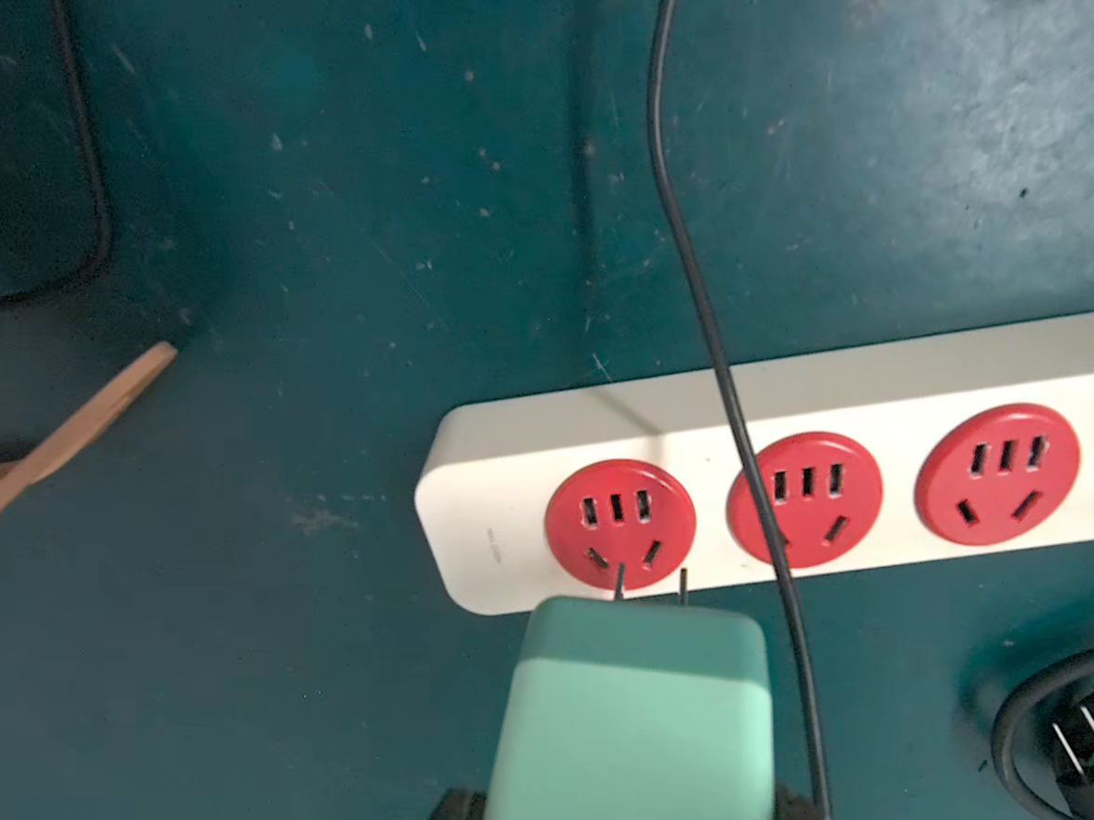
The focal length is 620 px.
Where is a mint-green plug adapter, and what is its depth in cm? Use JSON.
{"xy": [628, 818], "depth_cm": 8.0}
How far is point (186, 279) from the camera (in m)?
0.146
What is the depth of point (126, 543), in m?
0.185
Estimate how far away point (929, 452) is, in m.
0.143
